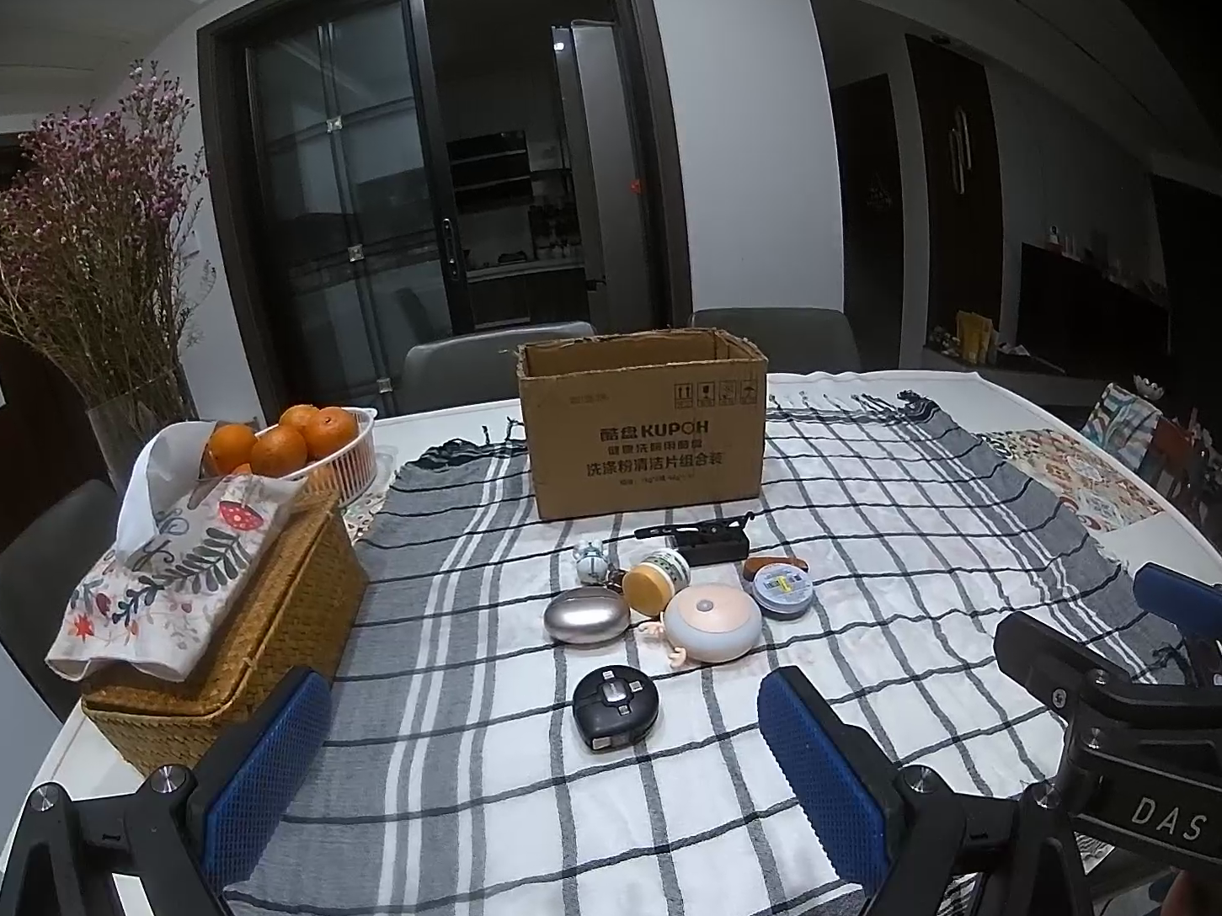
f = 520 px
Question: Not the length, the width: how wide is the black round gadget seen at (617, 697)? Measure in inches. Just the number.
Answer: 2.0

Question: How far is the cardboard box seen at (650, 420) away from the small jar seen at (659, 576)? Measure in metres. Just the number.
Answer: 0.157

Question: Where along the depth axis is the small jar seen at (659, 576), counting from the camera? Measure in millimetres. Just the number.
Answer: 371

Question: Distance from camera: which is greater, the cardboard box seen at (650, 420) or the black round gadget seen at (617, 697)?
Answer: cardboard box

